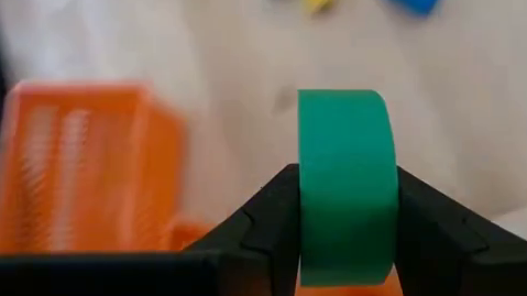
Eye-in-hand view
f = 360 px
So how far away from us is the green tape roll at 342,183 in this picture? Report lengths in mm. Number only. 84
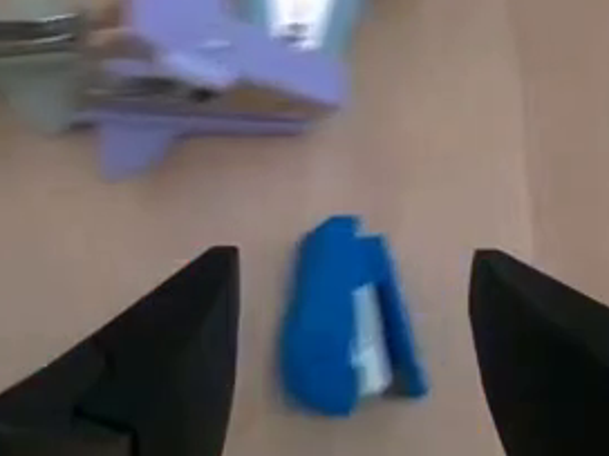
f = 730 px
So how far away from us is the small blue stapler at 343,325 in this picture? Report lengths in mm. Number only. 142
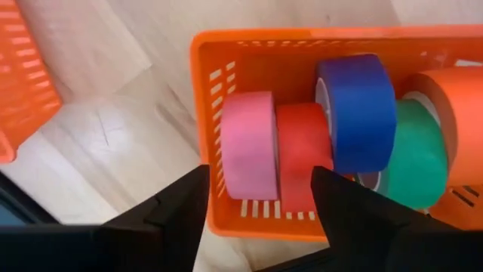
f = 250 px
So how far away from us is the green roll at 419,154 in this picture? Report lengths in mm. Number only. 104
